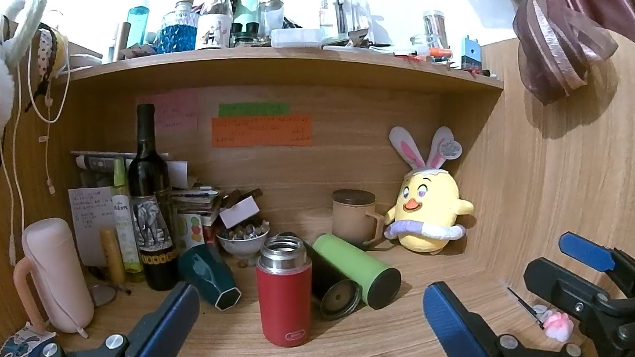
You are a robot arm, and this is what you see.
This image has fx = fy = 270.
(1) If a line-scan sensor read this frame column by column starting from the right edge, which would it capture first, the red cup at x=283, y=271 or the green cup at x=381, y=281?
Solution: the green cup
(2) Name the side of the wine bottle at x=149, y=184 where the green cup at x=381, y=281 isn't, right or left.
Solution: left
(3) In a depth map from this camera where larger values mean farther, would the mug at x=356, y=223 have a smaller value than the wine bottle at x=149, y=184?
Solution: no
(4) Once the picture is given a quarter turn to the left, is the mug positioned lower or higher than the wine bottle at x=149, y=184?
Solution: higher
